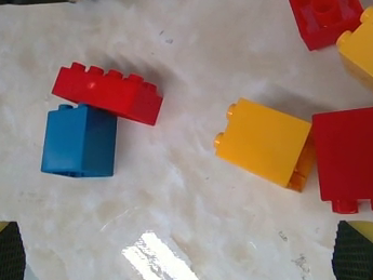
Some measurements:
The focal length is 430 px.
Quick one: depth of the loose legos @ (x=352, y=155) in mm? About 180 millimetres
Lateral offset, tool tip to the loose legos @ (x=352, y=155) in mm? Right: 74 millimetres
